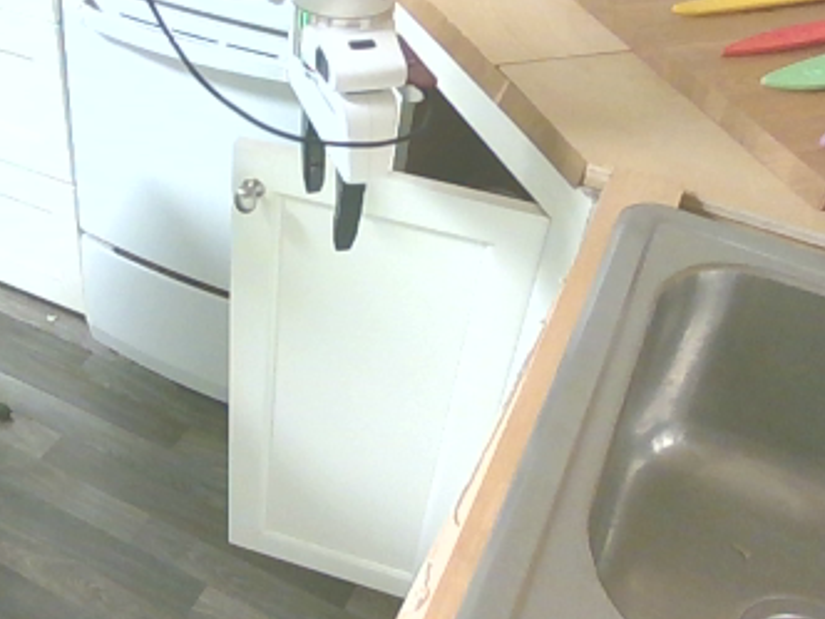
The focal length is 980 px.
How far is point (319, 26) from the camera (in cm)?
79.3
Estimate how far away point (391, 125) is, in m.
0.79
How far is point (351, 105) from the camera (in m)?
0.78
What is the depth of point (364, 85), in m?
0.77
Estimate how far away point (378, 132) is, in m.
0.79
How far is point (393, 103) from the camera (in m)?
0.78
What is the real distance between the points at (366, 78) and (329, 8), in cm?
6.7
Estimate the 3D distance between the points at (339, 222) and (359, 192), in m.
0.04
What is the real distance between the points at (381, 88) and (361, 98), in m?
0.02
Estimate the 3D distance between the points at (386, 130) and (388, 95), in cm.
2.8
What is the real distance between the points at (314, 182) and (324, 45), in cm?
20.9
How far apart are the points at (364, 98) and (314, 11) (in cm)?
8.3
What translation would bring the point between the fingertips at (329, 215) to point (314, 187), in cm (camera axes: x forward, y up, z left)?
2.8, 2.8, 1.3
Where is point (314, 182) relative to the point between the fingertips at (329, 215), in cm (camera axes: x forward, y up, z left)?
2.4, 3.2, 1.3
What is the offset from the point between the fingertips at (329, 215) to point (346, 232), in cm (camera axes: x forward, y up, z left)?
-4.6, -1.7, -1.3
